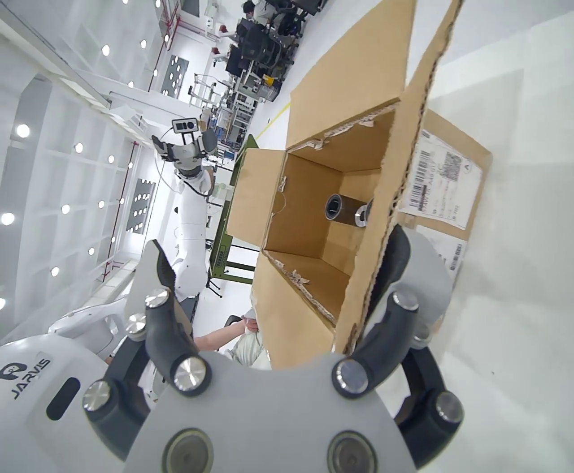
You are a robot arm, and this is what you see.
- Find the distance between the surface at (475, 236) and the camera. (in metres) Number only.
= 0.24
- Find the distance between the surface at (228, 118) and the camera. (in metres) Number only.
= 4.84
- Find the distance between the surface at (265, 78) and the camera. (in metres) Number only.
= 3.42
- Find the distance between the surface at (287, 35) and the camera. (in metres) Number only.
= 3.20
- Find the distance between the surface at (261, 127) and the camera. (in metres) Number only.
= 3.96
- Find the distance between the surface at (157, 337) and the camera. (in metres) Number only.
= 0.07
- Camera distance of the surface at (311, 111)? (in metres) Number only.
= 0.35
